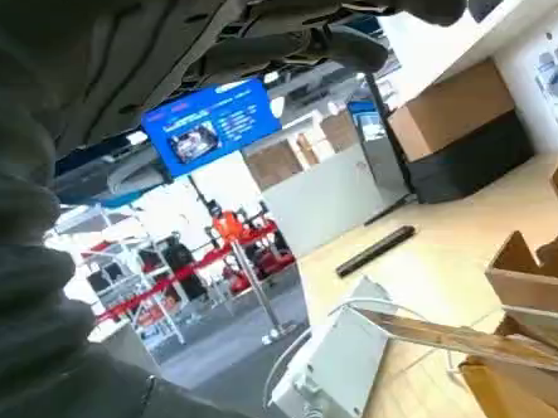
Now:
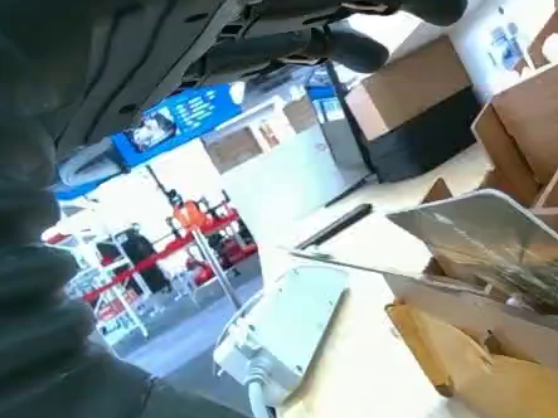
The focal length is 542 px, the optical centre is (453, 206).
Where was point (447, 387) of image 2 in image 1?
out of view
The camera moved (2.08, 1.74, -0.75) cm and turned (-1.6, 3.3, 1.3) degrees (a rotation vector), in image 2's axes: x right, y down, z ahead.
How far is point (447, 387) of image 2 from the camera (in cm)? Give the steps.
Same point in image 1: out of view, so can't triangulate
Depth ≈ 24.7 cm
